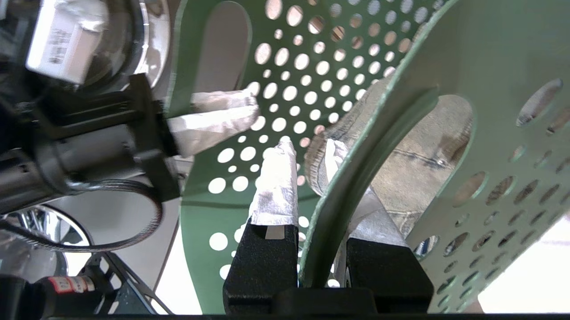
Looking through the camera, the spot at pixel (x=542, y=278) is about 0.533m away.
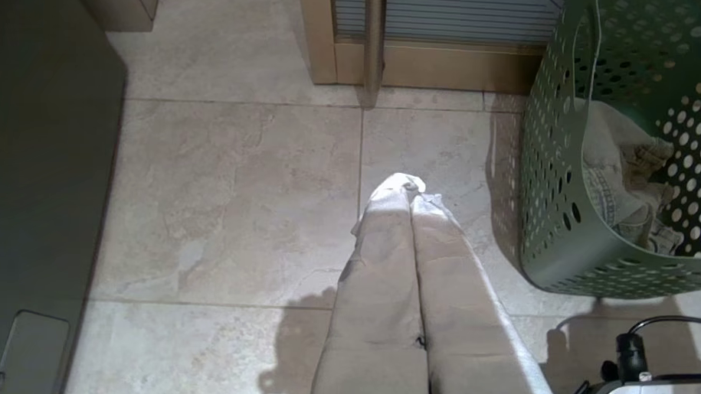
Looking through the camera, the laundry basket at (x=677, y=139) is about 0.702m away.
